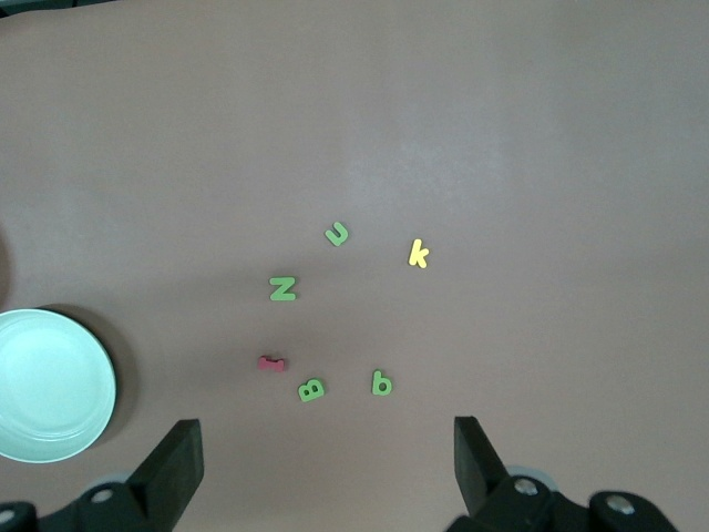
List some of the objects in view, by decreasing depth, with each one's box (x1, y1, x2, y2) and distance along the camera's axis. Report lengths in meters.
green letter: [372, 370, 392, 396], 0.561 m
green letter: [298, 378, 326, 402], 0.555 m
light green plate: [0, 309, 116, 463], 0.550 m
green letter: [269, 277, 297, 301], 0.542 m
green letter: [325, 222, 349, 247], 0.535 m

